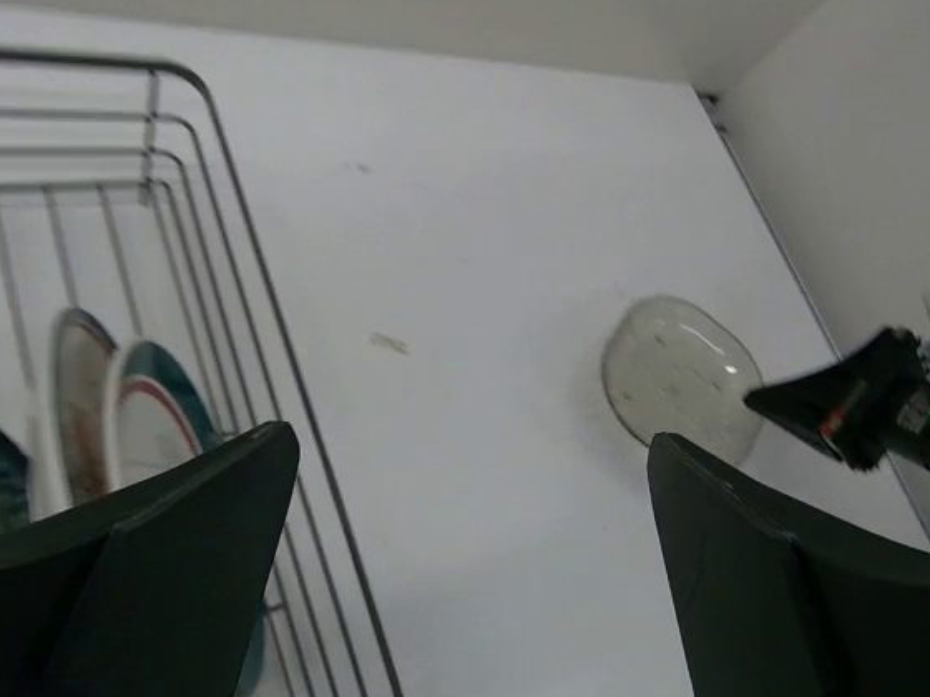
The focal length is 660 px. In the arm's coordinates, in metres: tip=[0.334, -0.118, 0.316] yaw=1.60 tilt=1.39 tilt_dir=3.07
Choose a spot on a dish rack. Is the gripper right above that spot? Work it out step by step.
Dish rack: at (105, 204)
Where the gripper would land: (250, 604)
Gap right in the picture ≈ -0.143 m
Gap up in the picture ≈ 0.251 m
Picture right, in the arm's axes = (cos(yaw), sin(yaw)) = (cos(1.60), sin(1.60)) = (-0.029, 1.000)
Picture up, in the arm's axes = (-sin(yaw), cos(yaw)) = (-1.000, -0.029)
Move = gap right × picture right + gap up × picture up = -0.143 × (-0.029, 1.000) + 0.251 × (-1.000, -0.029) = (-0.247, -0.150) m
Goal = tip + move = (0.334, -0.118) + (-0.247, -0.150) = (0.087, -0.268) m
Length of the move = √((-0.247)² + (-0.150)²) = 0.289 m
Lined up (within 0.02 m)? 0.289 ≥ 0.02, so no
